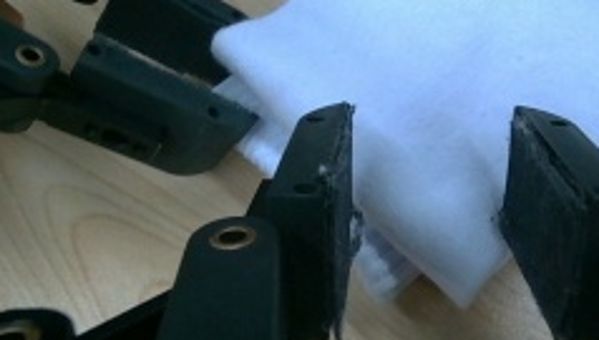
**Please compute the straight-line distance between the spot at pixel (582, 46) and the spot at pixel (580, 220). Report lengths in mm. Just the number.**
49

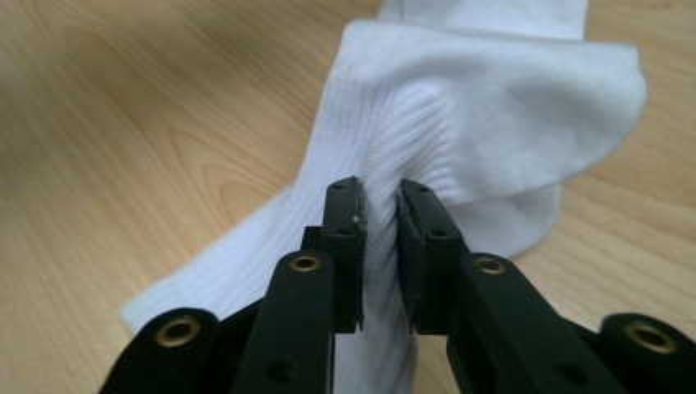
**Please compute the straight-line distance between the spot at pixel (289, 279) and the spot at pixel (20, 365). Report lengths in mm. Just the number.**
131

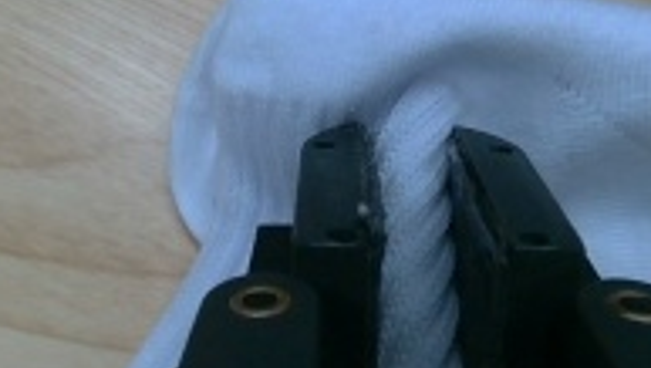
**Please compute the straight-line distance between the spot at pixel (517, 200) and the spot at pixel (618, 298). Report lengths in mm. Just the number.**
16

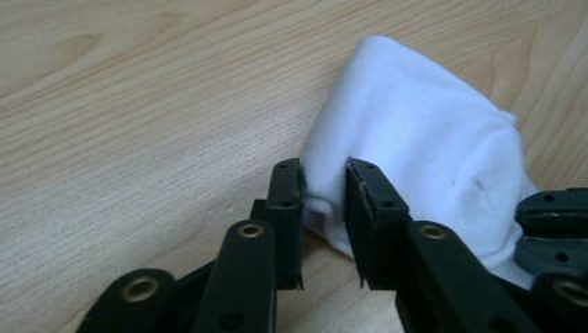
**Please compute the straight-line distance between the spot at pixel (58, 138) and the spot at pixel (327, 276). Report lengths in mm. Just the number.**
110

